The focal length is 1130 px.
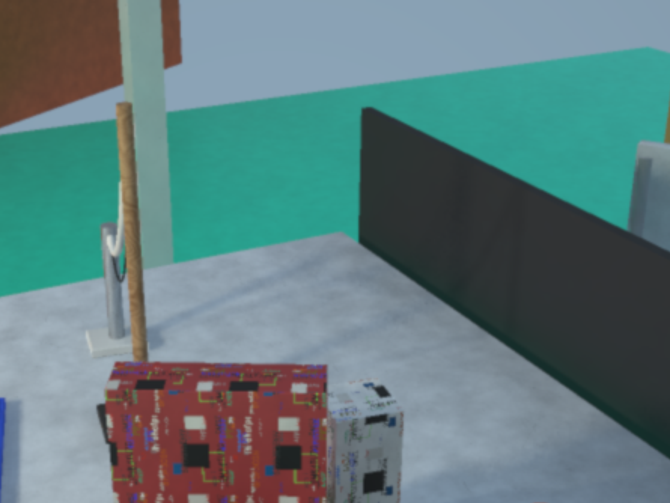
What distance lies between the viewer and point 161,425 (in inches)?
38.86

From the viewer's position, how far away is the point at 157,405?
0.979m

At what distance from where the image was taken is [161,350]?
165.5 centimetres

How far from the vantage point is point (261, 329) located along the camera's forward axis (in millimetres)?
1722

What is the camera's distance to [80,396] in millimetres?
1527

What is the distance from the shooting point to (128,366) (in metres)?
1.012

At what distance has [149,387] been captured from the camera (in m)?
0.978

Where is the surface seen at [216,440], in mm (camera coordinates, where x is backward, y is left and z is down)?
(-993, 105, 167)

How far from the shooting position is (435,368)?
1.617m

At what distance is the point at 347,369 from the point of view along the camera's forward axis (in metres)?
1.609
